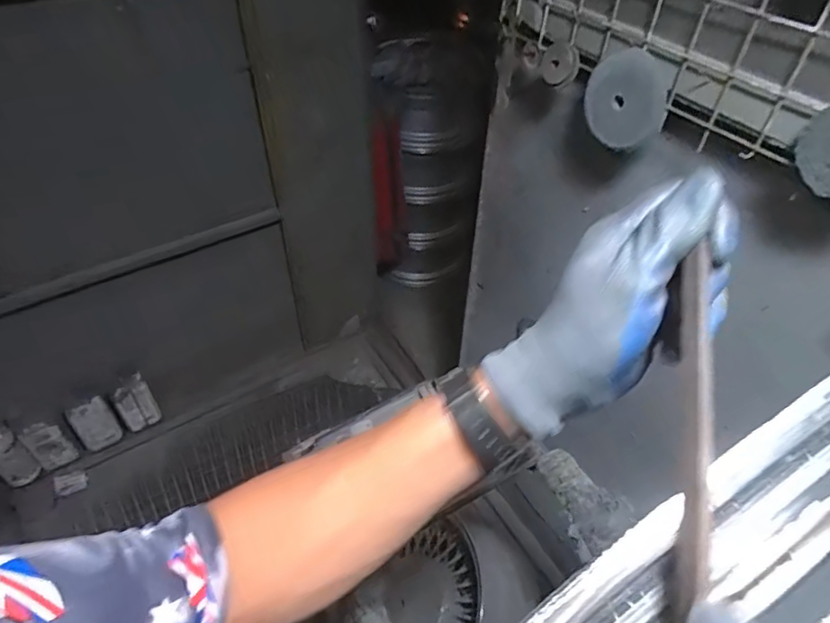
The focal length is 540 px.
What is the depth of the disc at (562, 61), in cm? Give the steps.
Opposite edges: (559, 40), (559, 86)
Real span ~ 5.9 cm
Apparent span = 86 - 40 = 46 px
Depth = focal length * real span / apparent span = 540 * 5.9 / 46 = 69.3 cm
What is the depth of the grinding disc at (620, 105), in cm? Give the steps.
Opposite edges: (625, 48), (625, 149)
Real span ~ 11.8 cm
Apparent span = 149 - 48 = 101 px
Depth = focal length * real span / apparent span = 540 * 11.8 / 101 = 63.1 cm
